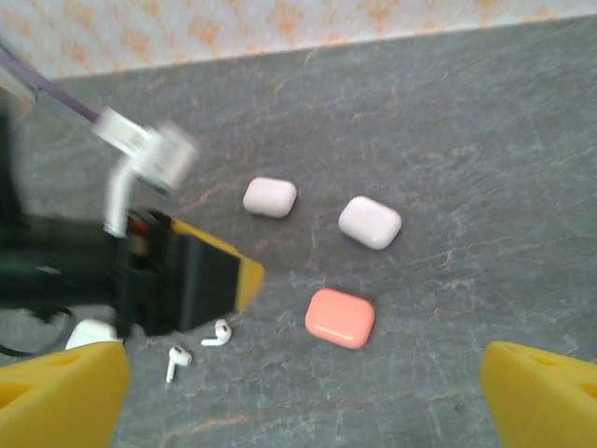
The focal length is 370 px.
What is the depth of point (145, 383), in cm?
35.8
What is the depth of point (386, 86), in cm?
48.1
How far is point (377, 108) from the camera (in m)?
0.47
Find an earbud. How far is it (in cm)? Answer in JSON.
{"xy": [222, 329], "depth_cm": 35.3}
